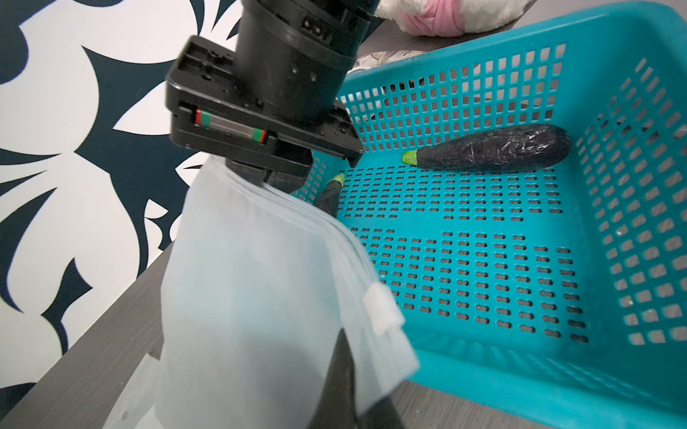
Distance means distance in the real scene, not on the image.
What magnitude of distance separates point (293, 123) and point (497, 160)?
8.12 inches

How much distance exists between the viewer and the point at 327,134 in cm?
14.0

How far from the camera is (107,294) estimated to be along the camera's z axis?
42.7 centimetres

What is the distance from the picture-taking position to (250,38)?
0.366 ft

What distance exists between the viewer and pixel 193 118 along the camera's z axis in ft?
0.369

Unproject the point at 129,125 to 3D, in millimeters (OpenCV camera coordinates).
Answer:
(-346, -119, 376)

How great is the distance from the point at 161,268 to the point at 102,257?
4.08 inches

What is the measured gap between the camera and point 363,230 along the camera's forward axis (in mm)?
290

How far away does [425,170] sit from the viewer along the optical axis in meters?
0.301

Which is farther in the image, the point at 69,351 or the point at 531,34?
the point at 69,351

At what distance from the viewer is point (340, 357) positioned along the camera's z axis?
3.06 inches

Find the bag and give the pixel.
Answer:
(252,297)

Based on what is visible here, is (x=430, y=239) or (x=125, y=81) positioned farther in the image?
(x=125, y=81)

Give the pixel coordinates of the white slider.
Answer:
(383, 309)

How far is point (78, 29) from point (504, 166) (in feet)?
1.794

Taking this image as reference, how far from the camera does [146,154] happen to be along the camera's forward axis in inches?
15.81

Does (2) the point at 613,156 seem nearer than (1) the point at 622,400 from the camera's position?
No

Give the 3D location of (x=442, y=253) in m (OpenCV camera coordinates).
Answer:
(0.091, 0.044, 0.237)

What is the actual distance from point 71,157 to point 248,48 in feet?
1.392
